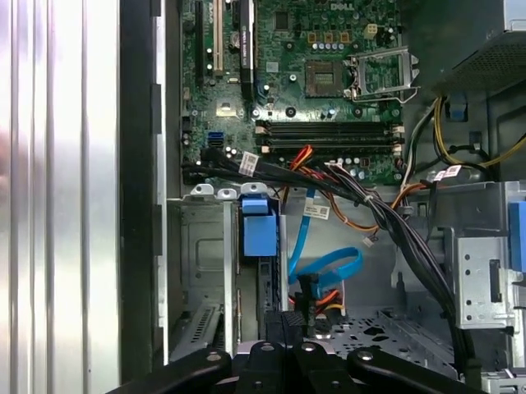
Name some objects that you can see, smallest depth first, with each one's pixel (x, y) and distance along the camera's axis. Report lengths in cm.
blue plastic latch: [517, 210]; 21.0 cm
blue plastic latch: [249, 205]; 21.1 cm
blue plastic latch: [260, 237]; 21.5 cm
black cable bundle: [416, 251]; 25.9 cm
black RAM slot: [246, 13]; 29.4 cm
yellow cable: [438, 131]; 34.1 cm
black RAM slot: [292, 149]; 34.4 cm
black RAM slot: [274, 144]; 34.8 cm
black RAM slot: [275, 129]; 35.2 cm
black RAM slot: [346, 139]; 35.3 cm
metal CPU socket bracket: [362, 90]; 35.7 cm
black RAM slot: [199, 13]; 35.7 cm
green motherboard: [268, 79]; 36.2 cm

